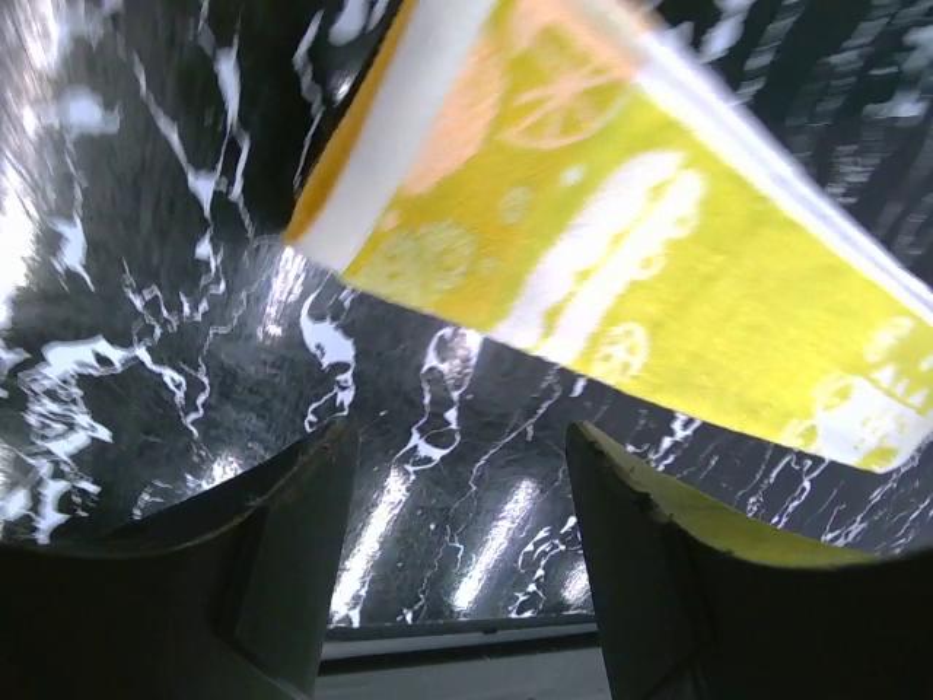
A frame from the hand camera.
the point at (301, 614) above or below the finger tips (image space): below
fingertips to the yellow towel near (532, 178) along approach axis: 9.8 cm
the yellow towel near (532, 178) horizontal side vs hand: right
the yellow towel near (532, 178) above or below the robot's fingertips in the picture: above
